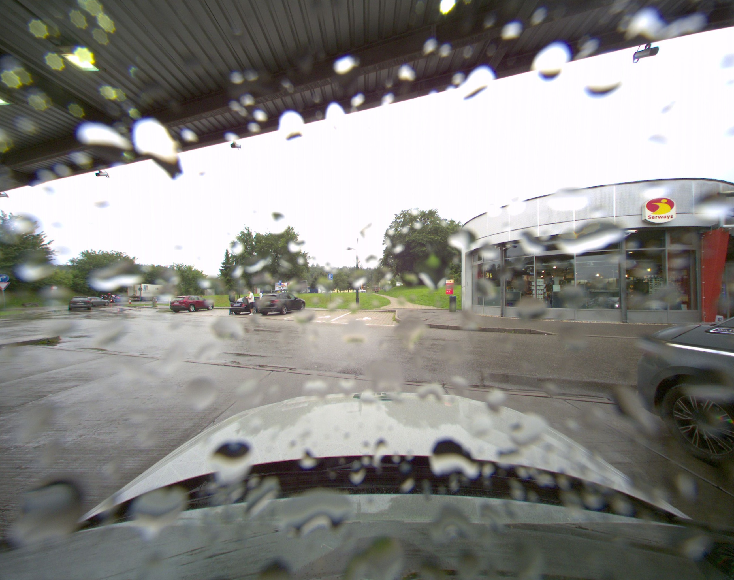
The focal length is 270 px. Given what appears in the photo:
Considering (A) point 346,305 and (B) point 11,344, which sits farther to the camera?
(A) point 346,305

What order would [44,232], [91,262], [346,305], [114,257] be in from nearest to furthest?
1. [346,305]
2. [44,232]
3. [91,262]
4. [114,257]

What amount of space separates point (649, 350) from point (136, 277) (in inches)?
3709

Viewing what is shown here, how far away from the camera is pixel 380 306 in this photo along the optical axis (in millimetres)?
23499

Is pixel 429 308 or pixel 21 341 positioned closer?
pixel 21 341

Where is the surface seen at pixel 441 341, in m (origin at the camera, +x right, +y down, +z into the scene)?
(2.05, 1.55, 8.11)

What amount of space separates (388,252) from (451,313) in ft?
101

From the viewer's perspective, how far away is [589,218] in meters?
11.1

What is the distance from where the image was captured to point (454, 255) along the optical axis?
42940 mm

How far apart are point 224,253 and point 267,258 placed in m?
7.18

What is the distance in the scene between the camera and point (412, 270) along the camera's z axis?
152 ft

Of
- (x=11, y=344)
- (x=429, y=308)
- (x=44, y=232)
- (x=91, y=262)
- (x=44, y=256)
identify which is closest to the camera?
(x=11, y=344)

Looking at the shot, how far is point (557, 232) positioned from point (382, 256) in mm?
35382

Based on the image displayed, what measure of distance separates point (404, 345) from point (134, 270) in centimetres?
9102

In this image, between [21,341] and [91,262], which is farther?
[91,262]

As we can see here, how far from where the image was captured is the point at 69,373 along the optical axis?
532 centimetres

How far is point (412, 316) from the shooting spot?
1447 cm

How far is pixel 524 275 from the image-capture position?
1912 cm

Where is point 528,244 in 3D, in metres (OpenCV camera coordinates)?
(7.88, -2.20, 13.83)

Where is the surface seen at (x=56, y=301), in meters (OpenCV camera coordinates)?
(-51.59, 2.12, 44.90)

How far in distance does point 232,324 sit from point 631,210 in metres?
25.2

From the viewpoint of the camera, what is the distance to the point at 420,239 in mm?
41085

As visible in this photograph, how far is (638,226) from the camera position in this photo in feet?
34.4
